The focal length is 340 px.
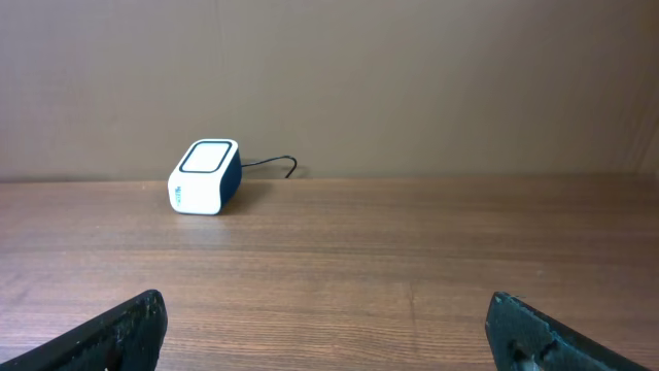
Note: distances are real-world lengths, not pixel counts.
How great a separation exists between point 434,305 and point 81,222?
54.4 cm

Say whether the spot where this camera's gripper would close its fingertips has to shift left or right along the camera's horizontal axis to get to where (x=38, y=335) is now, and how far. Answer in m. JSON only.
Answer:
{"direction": "left", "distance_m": 0.286}

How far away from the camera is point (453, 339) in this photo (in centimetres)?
30.5

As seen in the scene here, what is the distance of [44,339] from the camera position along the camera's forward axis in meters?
0.32

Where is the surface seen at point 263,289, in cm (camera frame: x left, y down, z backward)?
(7.1, 11.8, -37.7)

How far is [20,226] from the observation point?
0.53 meters

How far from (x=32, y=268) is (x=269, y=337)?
1.134 ft

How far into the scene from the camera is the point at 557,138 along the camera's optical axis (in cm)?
59.8

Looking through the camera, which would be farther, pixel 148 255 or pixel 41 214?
pixel 41 214

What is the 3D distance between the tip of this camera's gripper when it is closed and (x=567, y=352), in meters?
0.06

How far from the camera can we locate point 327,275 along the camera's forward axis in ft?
1.28

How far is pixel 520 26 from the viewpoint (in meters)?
0.53

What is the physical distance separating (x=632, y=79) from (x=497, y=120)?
0.707ft

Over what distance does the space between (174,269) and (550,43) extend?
658mm

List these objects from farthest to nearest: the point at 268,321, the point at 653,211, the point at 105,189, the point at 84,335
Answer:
the point at 105,189, the point at 653,211, the point at 268,321, the point at 84,335

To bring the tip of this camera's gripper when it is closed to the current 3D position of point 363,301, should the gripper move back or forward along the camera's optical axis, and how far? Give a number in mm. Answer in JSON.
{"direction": "forward", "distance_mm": 257}

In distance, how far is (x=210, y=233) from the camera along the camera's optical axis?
0.48 meters

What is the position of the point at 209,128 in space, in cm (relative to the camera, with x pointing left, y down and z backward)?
(22.3, -10.7, -63.5)

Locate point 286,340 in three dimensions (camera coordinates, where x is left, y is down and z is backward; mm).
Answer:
(37, 146, -312)

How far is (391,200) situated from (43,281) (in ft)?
1.59

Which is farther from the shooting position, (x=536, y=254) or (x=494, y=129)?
(x=494, y=129)

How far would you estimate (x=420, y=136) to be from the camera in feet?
2.02

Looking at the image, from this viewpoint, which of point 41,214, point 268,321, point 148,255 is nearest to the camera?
point 268,321

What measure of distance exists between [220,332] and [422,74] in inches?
19.36

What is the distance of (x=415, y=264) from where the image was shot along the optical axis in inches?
15.94

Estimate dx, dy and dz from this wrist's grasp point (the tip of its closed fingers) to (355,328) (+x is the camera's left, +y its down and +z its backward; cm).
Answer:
(-2.9, 10.4, -22.7)

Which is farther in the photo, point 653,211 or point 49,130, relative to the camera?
point 49,130
